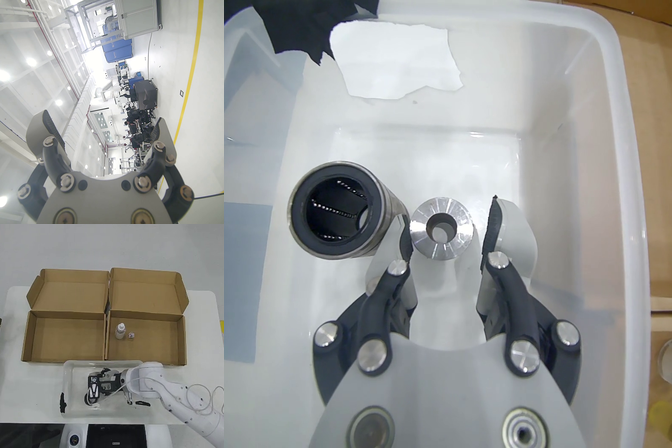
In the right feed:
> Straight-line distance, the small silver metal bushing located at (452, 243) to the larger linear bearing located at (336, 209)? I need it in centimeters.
roughly 7.5 centimeters
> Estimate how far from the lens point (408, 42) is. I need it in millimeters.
Its depth is about 105 millimeters.
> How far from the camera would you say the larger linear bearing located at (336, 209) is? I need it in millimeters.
129 millimeters from the camera.
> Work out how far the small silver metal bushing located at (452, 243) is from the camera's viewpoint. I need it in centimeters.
The camera is 12.1 centimeters from the small silver metal bushing located at (452, 243).
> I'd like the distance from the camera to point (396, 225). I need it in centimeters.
Roughly 11.3 centimeters.
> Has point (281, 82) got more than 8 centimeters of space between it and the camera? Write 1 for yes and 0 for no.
1
